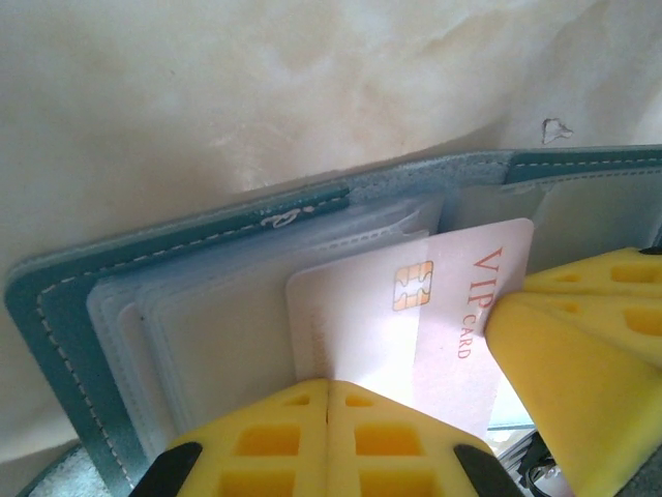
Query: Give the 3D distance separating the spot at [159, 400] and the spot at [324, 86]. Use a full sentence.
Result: The actual distance between the spot at [159, 400] and the spot at [324, 86] is close to 2.5 inches.
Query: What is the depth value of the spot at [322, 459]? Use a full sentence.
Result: The estimated depth of the spot at [322, 459] from the camera is 2.4 inches.
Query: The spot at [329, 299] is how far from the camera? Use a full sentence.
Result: The distance between the lens and the spot at [329, 299] is 3.2 inches.
